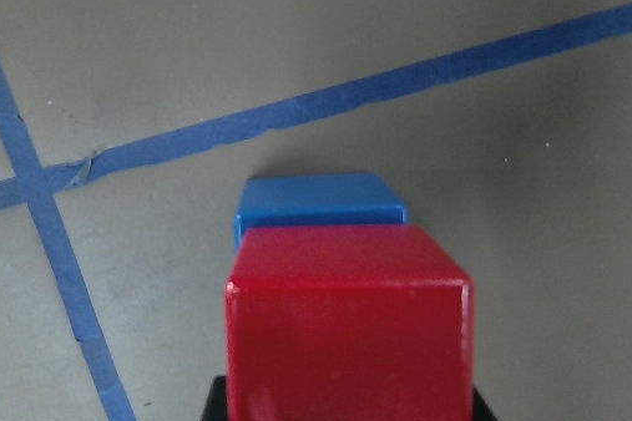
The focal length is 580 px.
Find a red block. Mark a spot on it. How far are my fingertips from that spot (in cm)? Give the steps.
Where the fingertips would meet: at (339, 405), depth ≈ 16.0 cm
Red block: at (350, 315), depth ≈ 11.2 cm
Forward = object depth - fingertip depth = 11.2 - 16.0 = -4.8 cm
Right of the fingertips ≈ -0.1 cm
Down from the fingertips ≈ -3.5 cm
Distance = sqrt(forward^2 + right^2 + down^2) = sqrt((-4.8)^2 + (-0.1)^2 + (-3.5)^2) = 5.9 cm
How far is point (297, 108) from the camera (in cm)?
20.2
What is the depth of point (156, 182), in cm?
20.7
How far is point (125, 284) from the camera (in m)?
0.22
